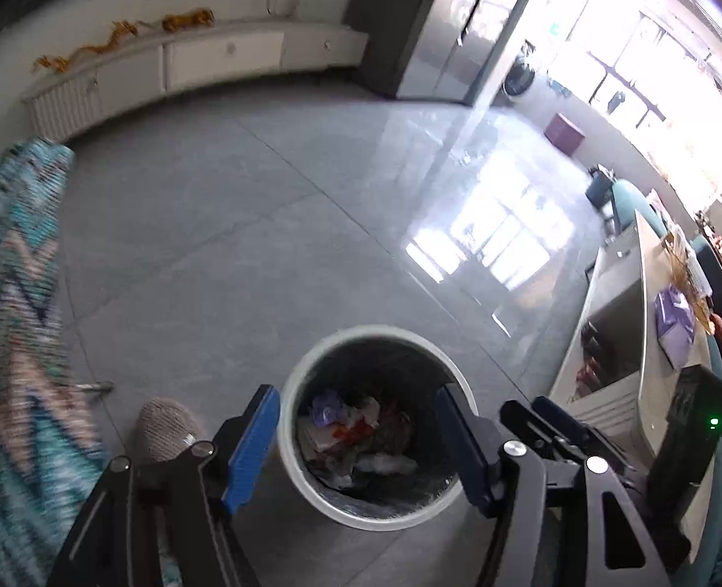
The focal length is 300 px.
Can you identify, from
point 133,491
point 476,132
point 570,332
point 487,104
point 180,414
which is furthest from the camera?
point 487,104

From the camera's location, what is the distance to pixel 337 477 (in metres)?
0.365

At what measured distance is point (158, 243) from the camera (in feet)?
2.115

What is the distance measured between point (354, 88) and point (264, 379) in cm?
175.6

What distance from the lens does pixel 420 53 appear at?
4.269ft

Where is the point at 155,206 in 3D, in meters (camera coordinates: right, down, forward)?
(-0.592, -0.262, 0.706)

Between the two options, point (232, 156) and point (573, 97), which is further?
point (573, 97)

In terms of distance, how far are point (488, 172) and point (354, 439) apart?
55.88 inches

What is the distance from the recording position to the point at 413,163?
1159 mm

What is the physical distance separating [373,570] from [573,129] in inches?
144.53

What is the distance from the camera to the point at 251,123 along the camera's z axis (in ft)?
3.449

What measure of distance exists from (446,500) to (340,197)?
2.750 ft

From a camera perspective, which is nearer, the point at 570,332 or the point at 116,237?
the point at 116,237

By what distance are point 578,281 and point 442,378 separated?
3.678 ft

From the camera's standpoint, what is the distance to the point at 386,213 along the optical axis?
36.23 inches

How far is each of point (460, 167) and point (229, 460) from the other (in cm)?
144.7

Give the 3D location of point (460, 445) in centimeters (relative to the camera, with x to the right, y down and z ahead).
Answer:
(3.6, 5.4, 9.5)

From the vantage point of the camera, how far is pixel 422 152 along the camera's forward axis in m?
1.250

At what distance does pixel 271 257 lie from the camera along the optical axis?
0.713 m

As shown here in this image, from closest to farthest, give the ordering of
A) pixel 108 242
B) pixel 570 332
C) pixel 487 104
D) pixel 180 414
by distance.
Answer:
pixel 180 414 → pixel 108 242 → pixel 570 332 → pixel 487 104

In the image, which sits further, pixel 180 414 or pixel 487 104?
pixel 487 104

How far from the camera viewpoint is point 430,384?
1.299ft

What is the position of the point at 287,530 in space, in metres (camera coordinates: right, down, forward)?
(-0.130, 0.416, 0.402)
